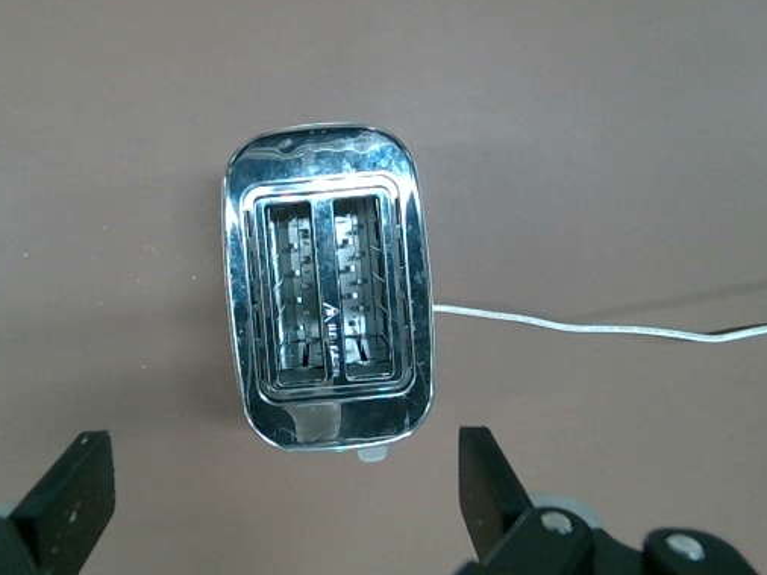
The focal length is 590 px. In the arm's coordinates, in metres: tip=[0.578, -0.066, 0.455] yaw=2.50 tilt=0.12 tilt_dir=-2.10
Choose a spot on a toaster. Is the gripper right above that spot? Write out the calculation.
Toaster: at (325, 284)
Where the gripper would land: (314, 299)
Offset right in the image ≈ 0.009 m
Offset up in the image ≈ 0.016 m
Image right, in the arm's axes = (cos(yaw), sin(yaw)) = (cos(2.50), sin(2.50)) = (-0.801, 0.598)
Image up, in the arm's axes = (-sin(yaw), cos(yaw)) = (-0.598, -0.801)
Move = offset right * image right + offset up * image up = 0.009 * (-0.801, 0.598) + 0.016 * (-0.598, -0.801) = (-0.017, -0.007) m
Target = tip + move = (0.578, -0.066) + (-0.017, -0.007) = (0.561, -0.073) m
Length of the move = sqrt((-0.017)^2 + (-0.007)^2) = 0.018 m
Lined up (within 0.02 m)? 0.018 < 0.02, so yes
